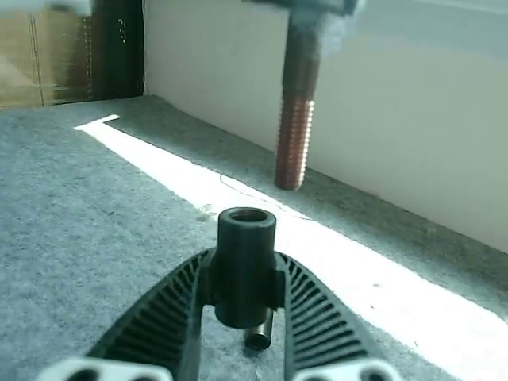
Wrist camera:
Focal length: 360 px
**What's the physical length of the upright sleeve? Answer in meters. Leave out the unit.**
0.037

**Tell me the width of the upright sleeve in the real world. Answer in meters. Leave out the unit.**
0.020

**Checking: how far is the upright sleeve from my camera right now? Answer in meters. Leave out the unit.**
0.104

